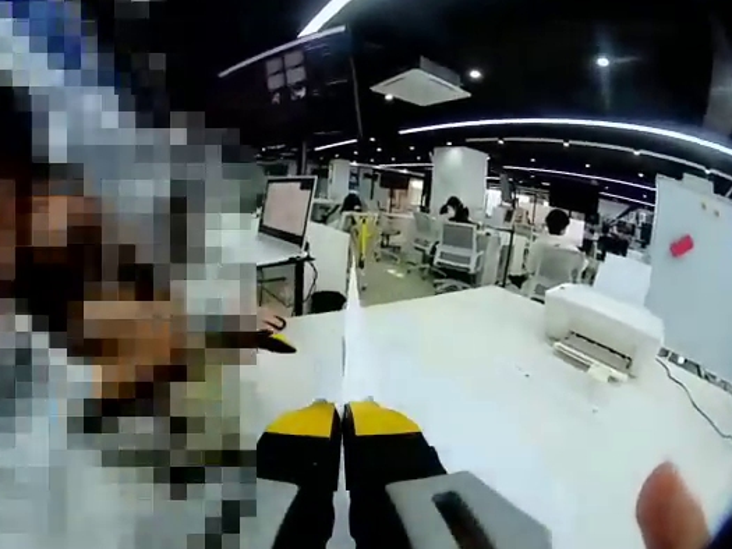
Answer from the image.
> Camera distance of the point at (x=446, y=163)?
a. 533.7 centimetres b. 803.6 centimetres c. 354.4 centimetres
a
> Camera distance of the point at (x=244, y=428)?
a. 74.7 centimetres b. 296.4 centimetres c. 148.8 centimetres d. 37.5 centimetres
d
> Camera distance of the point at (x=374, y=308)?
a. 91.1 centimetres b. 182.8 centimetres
a
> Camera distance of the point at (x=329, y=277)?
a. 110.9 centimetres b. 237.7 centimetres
b
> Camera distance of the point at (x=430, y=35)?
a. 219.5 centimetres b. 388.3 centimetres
a
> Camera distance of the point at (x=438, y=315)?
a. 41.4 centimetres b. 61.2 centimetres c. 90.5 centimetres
c
